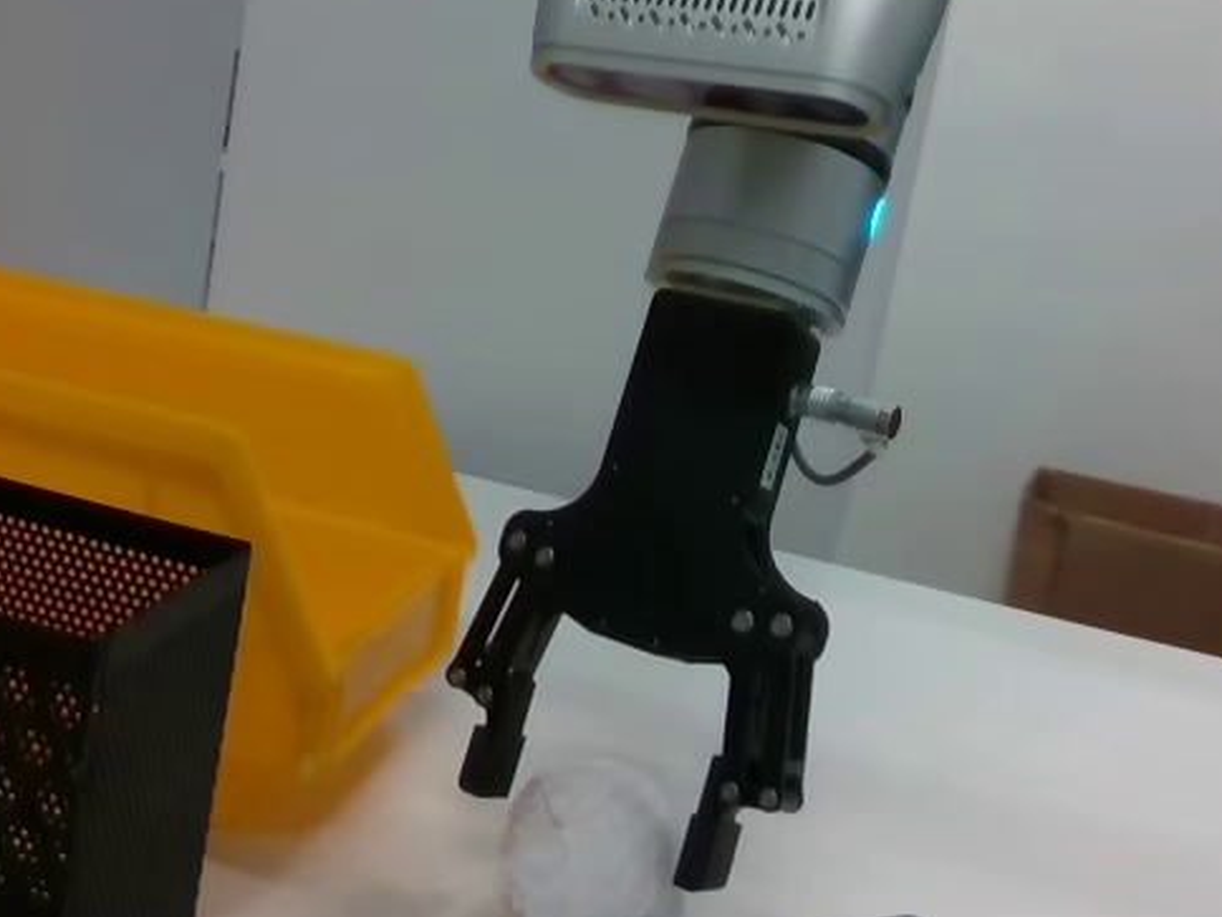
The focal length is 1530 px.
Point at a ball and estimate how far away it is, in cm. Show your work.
Pixel: (592, 845)
Endpoints: (503, 845), (677, 845)
Apparent size = 677 - 503 = 174 px
True size ≈ 4.5 cm
Depth = focal length × true size / apparent size = 1530 × 4.5 / 174 = 39.6 cm
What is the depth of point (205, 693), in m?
0.343
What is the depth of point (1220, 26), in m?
2.437
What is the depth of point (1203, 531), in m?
2.615
